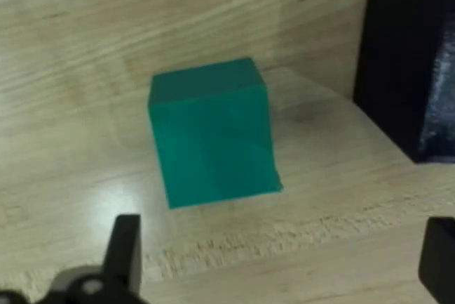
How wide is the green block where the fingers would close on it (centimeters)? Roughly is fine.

4 cm

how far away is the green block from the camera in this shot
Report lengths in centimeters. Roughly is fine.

19 cm

